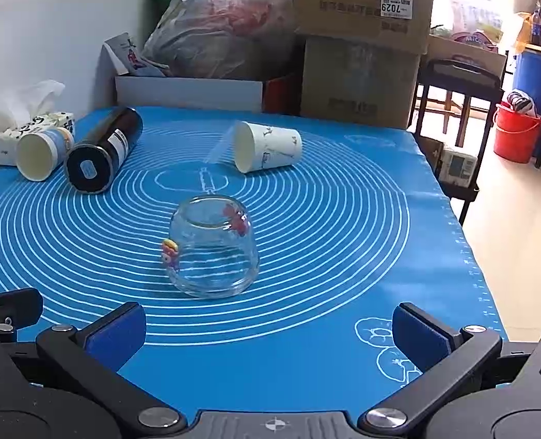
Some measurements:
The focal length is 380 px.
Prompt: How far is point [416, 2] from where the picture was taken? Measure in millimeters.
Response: Its depth is about 570 mm.

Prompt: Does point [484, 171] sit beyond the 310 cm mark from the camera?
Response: nope

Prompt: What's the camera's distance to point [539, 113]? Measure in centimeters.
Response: 189.2 cm.

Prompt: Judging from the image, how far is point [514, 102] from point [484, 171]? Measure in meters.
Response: roughly 0.556 m

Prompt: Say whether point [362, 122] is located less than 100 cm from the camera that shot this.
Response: yep

